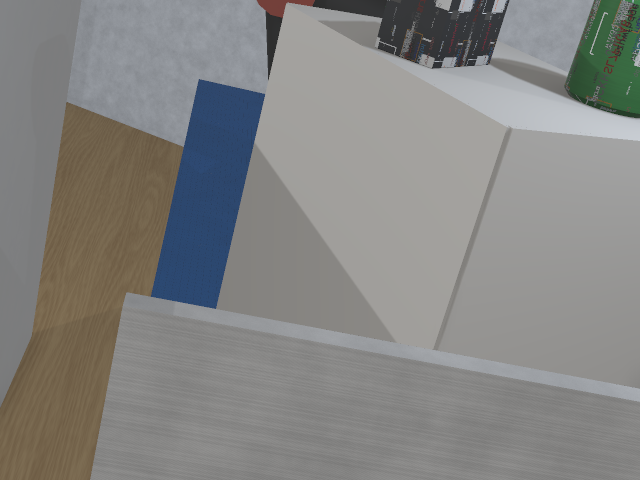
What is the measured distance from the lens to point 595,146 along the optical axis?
79.7cm

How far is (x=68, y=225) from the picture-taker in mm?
3718

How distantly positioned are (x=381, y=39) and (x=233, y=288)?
379 mm

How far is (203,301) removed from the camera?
1414 millimetres

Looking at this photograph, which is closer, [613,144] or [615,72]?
[613,144]

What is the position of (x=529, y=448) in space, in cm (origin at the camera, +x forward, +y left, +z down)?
(68.2, -15.1, 15.1)

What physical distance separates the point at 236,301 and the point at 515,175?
0.472 meters

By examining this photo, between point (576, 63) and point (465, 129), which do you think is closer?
point (465, 129)

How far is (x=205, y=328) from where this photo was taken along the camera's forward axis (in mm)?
626

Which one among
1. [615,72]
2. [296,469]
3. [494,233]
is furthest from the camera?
[615,72]

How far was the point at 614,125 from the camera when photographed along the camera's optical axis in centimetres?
86.0

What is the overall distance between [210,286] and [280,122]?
47.8cm

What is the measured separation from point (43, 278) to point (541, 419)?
2.832 m

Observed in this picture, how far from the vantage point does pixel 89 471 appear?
240.5cm

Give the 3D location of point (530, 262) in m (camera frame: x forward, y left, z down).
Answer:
(0.823, -0.184, 0.020)

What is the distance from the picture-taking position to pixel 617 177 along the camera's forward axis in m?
0.828

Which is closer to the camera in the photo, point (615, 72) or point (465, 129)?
point (465, 129)

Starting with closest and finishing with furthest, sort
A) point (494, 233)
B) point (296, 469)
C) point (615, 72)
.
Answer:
point (296, 469), point (494, 233), point (615, 72)

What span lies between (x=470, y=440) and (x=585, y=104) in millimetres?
400

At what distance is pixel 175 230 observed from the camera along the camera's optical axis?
5.347 ft

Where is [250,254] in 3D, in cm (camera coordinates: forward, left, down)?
(111.0, 8.2, 1.7)

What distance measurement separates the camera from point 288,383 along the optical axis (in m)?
0.647

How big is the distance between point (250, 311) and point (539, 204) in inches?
16.79
